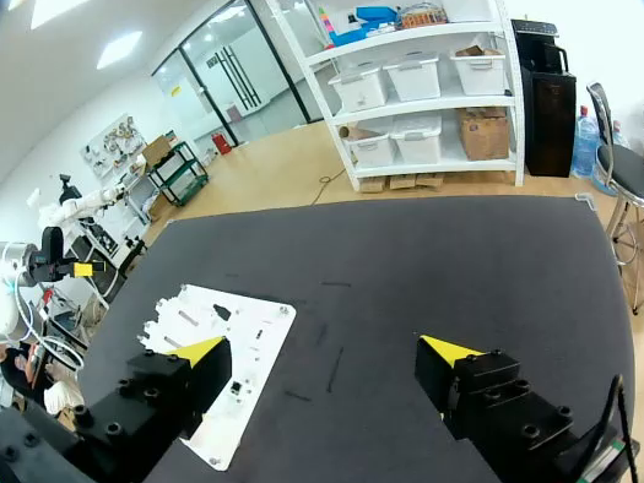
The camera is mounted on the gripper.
depth excess of the spot at pixel (244, 145) over the spot at pixel (363, 362):
342.5 cm
3D distance between the spot at pixel (339, 311) and the spot at pixel (434, 82):
127.9 cm
depth excess of the spot at pixel (209, 293) over the spot at pixel (166, 369):
39.0 cm
deeper object, the spot at pixel (360, 101) vs the spot at pixel (339, 311):
the spot at pixel (360, 101)
depth of the spot at pixel (434, 82):
104.9 cm
line length the spot at pixel (244, 145) to the spot at pixel (209, 293):
373.2 cm
